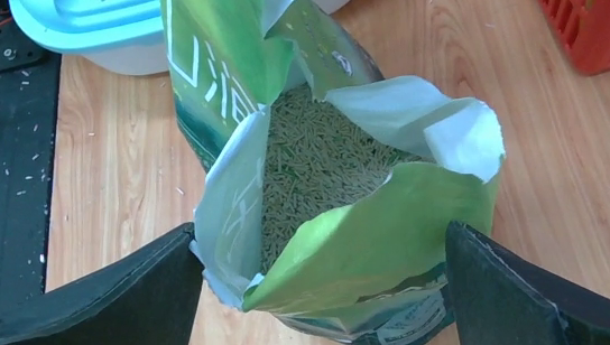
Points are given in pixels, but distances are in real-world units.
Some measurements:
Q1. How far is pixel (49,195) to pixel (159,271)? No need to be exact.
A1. 39 cm.

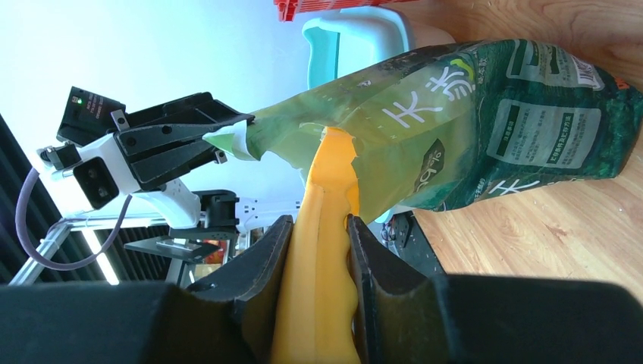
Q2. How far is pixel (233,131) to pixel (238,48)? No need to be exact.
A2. 62 cm.

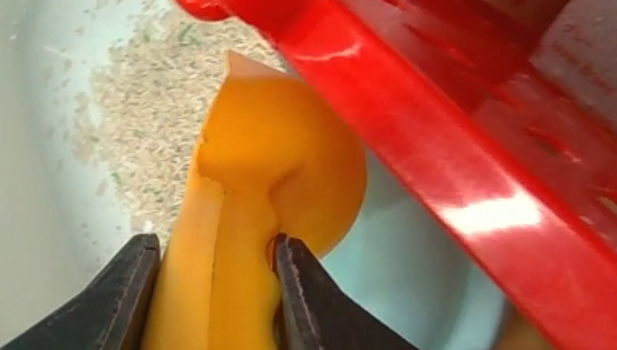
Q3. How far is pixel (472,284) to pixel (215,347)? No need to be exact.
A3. 16 cm.

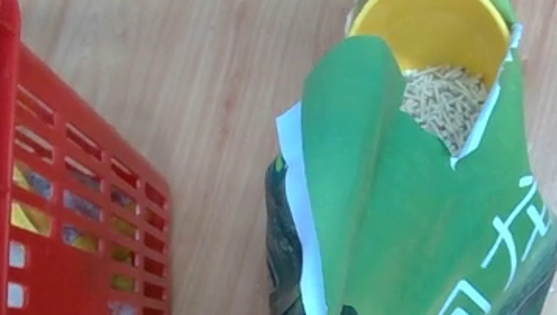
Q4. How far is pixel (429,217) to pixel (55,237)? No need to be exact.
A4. 18 cm.

